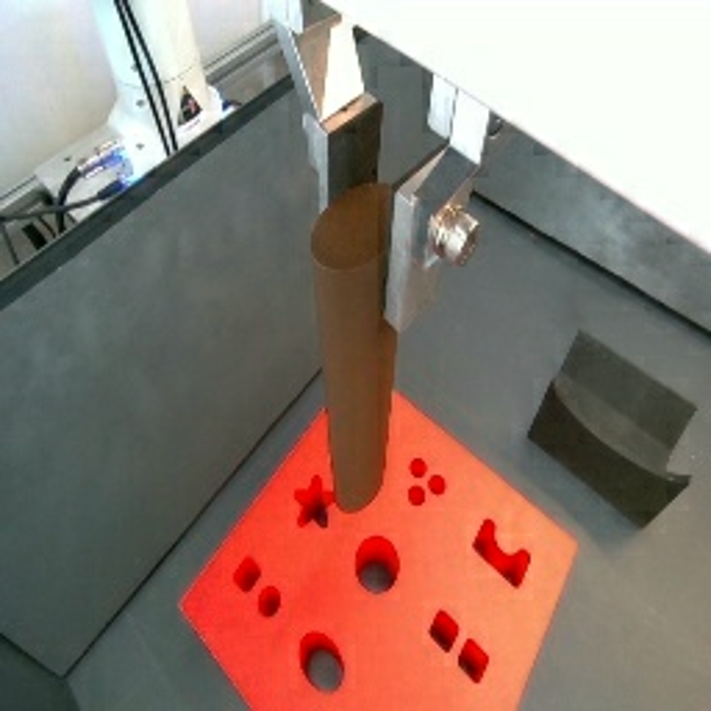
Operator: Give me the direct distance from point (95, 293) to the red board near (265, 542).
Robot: Around 21.7cm, point to point.
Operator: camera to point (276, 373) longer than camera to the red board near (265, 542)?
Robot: Yes.
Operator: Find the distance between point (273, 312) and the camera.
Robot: Looks like 46.3cm.
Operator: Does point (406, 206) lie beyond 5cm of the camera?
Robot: Yes.
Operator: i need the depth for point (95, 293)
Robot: About 37.3cm.
